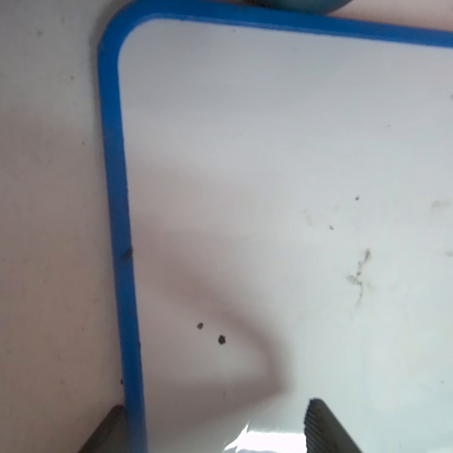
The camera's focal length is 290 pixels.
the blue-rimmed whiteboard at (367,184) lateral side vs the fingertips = Right
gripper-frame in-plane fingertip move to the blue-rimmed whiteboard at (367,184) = Right by 6.1 cm / up by 6.1 cm
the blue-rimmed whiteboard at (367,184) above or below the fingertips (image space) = Above
